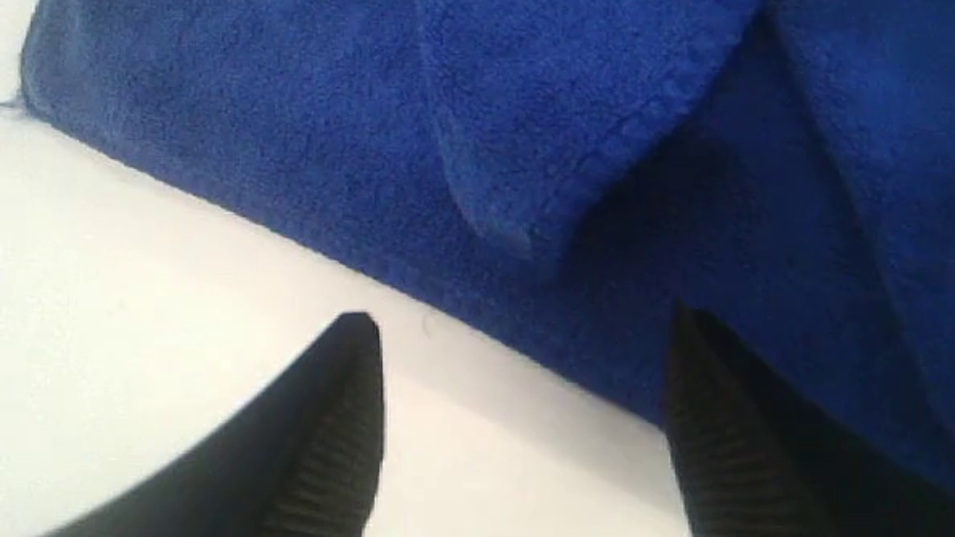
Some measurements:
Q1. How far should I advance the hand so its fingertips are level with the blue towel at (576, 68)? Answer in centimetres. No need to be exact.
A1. Something like 3 cm.

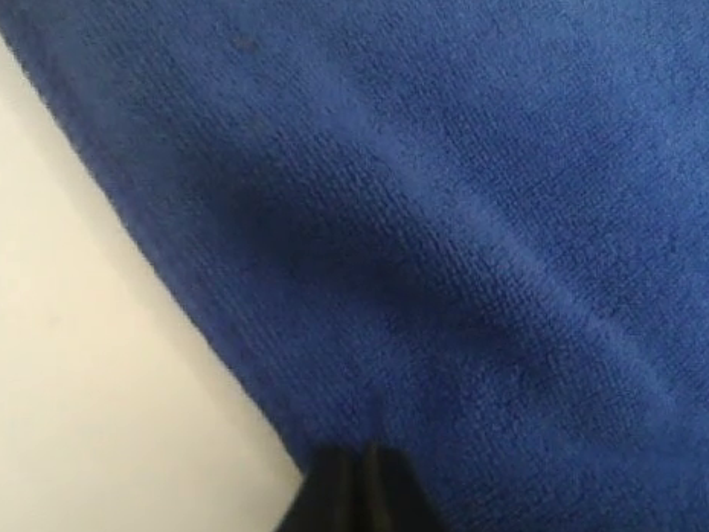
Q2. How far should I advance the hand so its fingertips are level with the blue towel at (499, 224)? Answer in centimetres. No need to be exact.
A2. Something like 3 cm.

